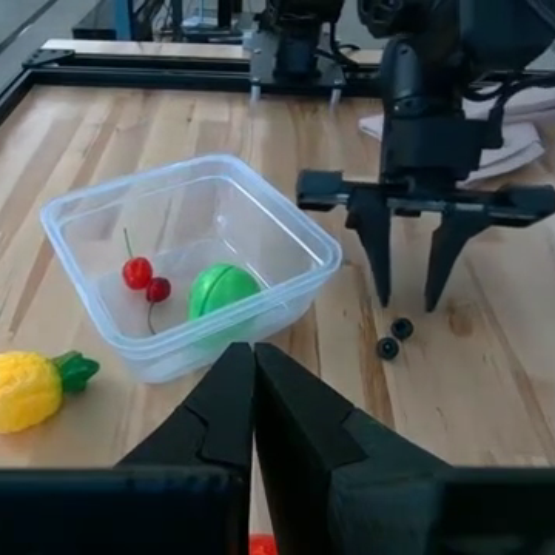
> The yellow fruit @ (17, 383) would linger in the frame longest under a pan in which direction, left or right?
left
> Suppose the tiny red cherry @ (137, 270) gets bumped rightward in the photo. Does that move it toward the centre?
yes
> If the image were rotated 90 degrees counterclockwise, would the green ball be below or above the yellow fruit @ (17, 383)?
above
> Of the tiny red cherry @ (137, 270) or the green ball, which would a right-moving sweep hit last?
the green ball
